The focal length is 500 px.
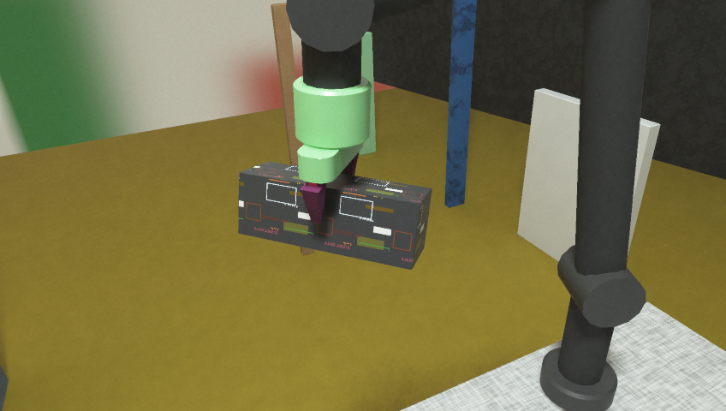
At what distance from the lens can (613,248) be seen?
542 mm

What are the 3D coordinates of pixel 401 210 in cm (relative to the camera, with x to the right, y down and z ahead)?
(3.8, 0.5, 48.2)

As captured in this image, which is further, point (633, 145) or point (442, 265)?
point (442, 265)

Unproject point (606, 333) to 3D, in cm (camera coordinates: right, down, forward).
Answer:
(29.4, 15.4, 60.1)

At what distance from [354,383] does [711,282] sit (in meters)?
1.617

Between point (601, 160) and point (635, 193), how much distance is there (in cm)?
158.5

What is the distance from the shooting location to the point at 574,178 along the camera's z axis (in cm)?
212.2

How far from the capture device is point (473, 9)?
237.2cm

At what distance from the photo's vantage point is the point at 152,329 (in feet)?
6.704

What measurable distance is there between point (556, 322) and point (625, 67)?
1721mm

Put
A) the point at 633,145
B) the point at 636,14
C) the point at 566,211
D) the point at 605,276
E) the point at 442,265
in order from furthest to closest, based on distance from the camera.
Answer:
the point at 442,265
the point at 566,211
the point at 605,276
the point at 633,145
the point at 636,14

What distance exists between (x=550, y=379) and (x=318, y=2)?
0.546 m

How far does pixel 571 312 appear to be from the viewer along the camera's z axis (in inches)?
24.25

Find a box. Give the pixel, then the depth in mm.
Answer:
[349, 215], 501 mm

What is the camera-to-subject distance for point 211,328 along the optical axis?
6.668ft

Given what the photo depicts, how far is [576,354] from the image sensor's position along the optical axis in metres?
0.626

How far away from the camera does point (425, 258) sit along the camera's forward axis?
7.903 feet

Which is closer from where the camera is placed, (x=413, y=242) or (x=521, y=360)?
(x=413, y=242)
